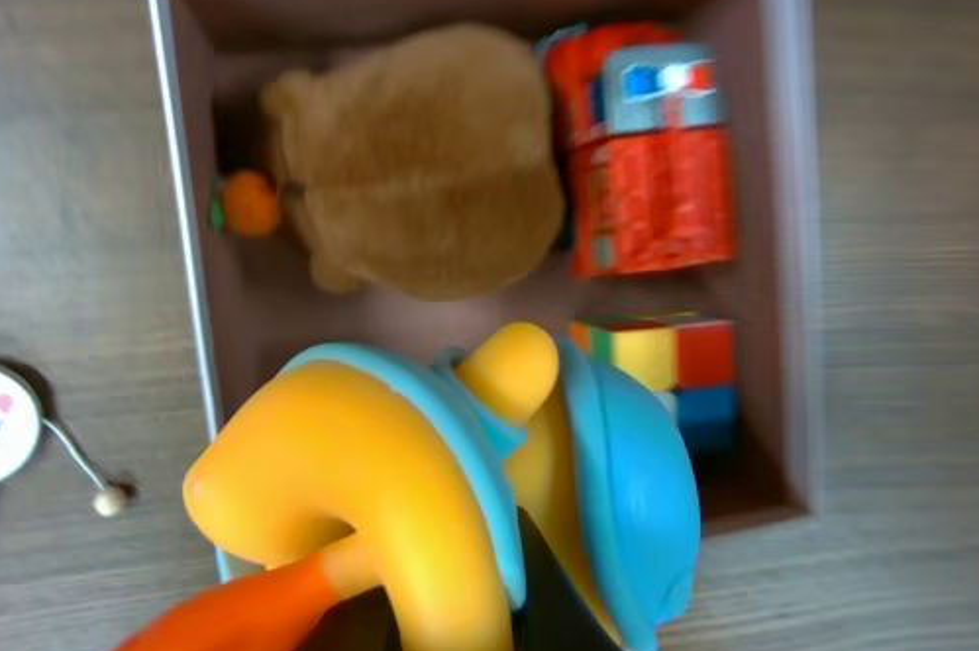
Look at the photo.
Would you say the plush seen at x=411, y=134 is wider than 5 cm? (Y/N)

Y.

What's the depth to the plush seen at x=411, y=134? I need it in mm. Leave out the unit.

190

